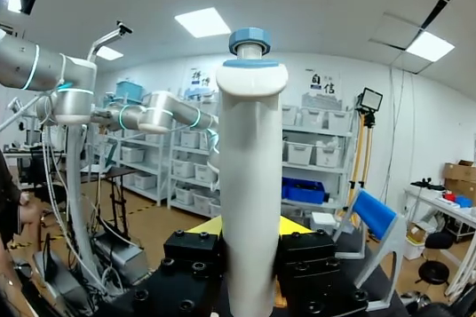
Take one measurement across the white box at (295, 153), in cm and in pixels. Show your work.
Physical size ≈ 24.7 cm
Edges: (288, 152), (310, 155)
Size in pixels = √((310 − 288)² + (155 − 152)²) = 22 px
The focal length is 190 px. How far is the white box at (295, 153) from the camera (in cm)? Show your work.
Depth = focal length × physical size ÷ size in pixels = 190 × 24.7 ÷ 22 = 213.3 cm
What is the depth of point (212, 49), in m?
2.832
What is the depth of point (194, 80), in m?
3.022
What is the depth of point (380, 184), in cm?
224.9
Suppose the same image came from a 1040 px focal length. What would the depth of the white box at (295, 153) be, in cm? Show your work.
Depth = focal length × physical size ÷ size in pixels = 1040 × 24.7 ÷ 22 = 1167.6 cm
